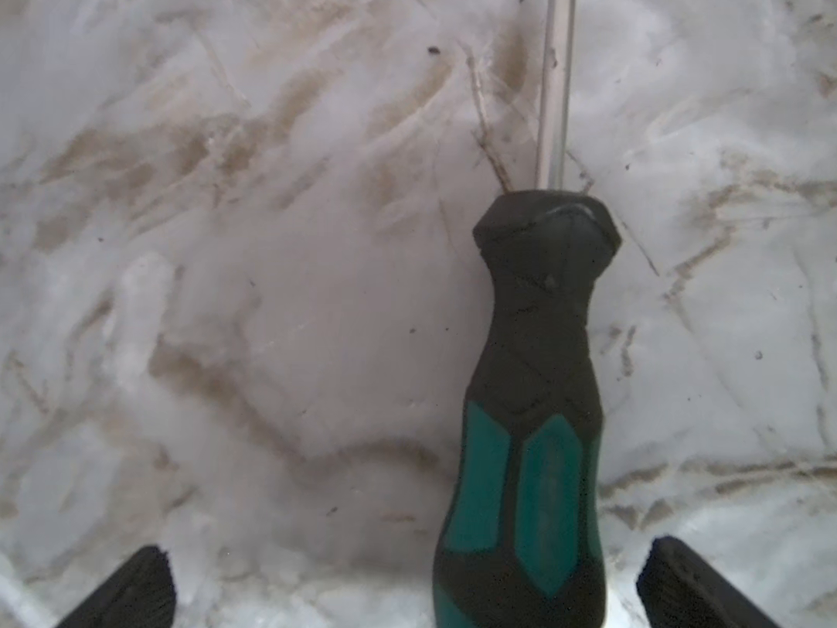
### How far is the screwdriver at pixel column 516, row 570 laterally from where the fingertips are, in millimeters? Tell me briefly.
Around 18 millimetres to the right.

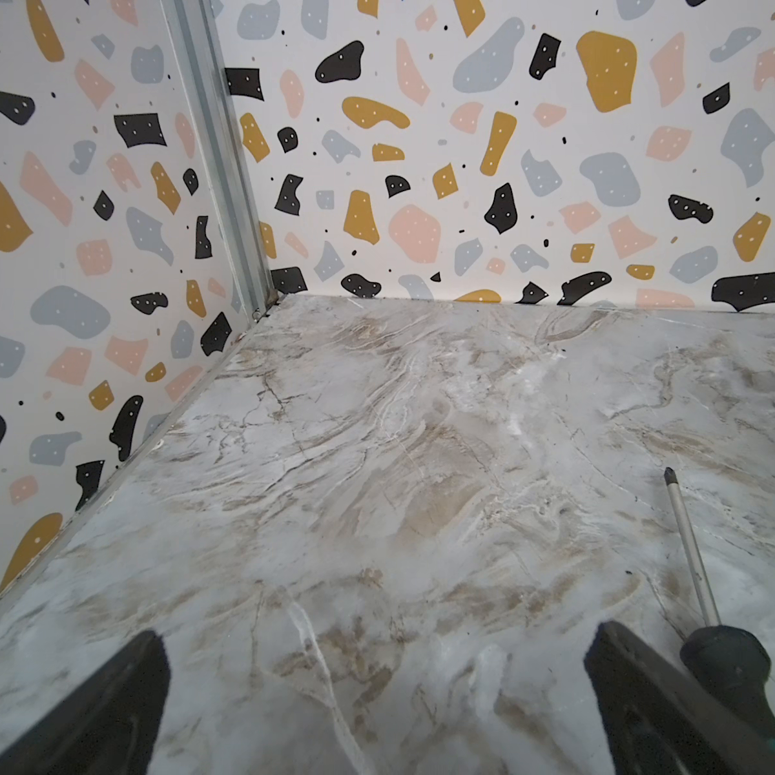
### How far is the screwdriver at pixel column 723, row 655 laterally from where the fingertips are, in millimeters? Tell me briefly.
Around 131 millimetres to the right.

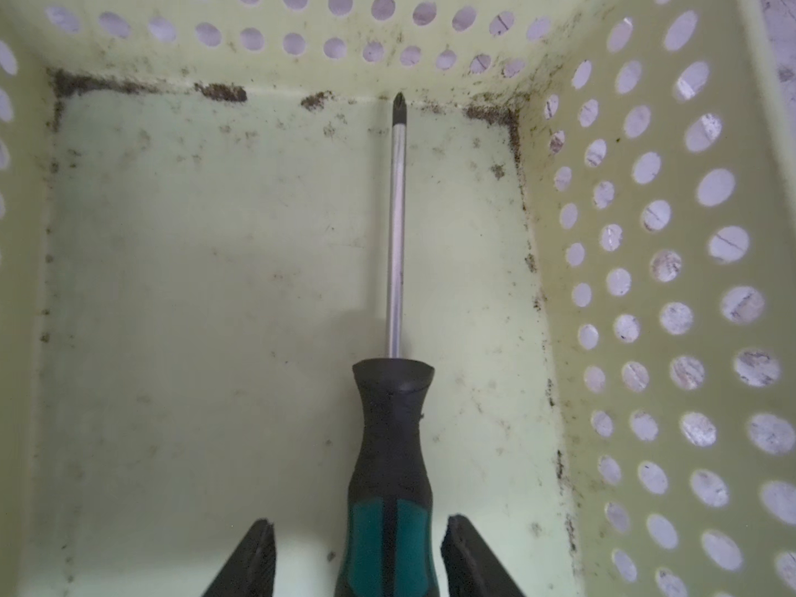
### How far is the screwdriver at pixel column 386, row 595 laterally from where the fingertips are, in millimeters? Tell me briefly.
Around 6 millimetres to the right.

